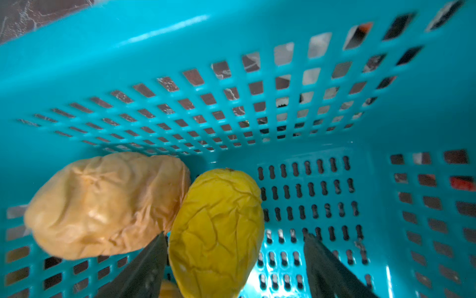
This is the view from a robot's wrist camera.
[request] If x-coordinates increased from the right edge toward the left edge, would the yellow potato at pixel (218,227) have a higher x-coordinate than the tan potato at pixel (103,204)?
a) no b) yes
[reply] a
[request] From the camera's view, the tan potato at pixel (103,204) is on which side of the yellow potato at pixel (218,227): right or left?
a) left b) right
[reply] a
